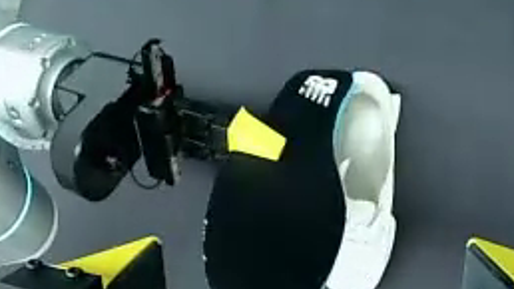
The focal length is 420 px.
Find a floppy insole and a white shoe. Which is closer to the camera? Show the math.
Floppy insole: at (277, 212), depth ≈ 24.7 cm
White shoe: at (371, 112), depth ≈ 48.0 cm
Comparison: 24.7 < 48.0
Answer: floppy insole
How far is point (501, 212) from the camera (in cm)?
52.6
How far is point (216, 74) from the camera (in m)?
0.592
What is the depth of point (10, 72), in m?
0.286
